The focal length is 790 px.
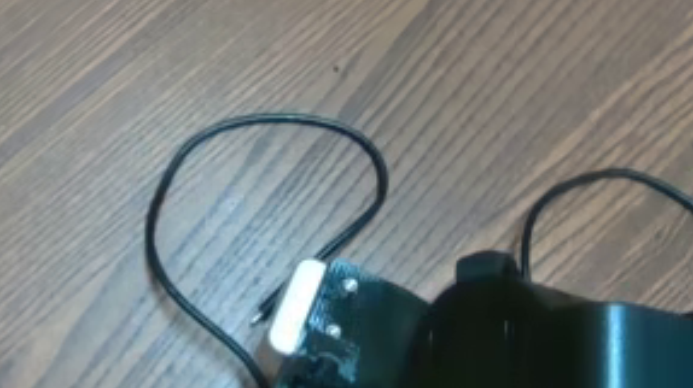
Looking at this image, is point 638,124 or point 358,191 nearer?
point 358,191

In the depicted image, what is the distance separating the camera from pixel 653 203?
1.510ft

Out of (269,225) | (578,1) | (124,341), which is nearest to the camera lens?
(124,341)

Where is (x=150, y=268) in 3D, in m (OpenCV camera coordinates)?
(-0.103, 0.039, 0.405)

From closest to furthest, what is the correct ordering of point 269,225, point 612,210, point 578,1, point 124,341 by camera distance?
point 124,341
point 269,225
point 612,210
point 578,1

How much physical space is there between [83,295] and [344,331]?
0.18 metres

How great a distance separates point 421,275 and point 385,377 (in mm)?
156

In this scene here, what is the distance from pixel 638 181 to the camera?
46.3 centimetres

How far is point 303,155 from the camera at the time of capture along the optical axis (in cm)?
43.9

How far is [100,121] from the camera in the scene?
42.8 cm

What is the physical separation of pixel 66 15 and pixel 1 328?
0.600 feet

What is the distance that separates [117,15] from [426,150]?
0.19m

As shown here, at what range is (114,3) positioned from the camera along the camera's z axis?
453 millimetres

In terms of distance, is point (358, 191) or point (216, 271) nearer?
point (216, 271)

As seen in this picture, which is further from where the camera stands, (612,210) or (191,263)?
(612,210)

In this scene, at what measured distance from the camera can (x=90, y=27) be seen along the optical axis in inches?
17.58

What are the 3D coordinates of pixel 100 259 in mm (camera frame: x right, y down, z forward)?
(-130, 34, 403)

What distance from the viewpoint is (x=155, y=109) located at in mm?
435

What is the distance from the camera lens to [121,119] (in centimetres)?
43.1

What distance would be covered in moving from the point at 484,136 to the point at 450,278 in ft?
0.29

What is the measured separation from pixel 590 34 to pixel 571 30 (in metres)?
0.01

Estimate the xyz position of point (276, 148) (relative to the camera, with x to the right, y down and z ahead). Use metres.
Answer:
(-0.040, -0.025, 0.438)

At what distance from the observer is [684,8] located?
50.8 cm
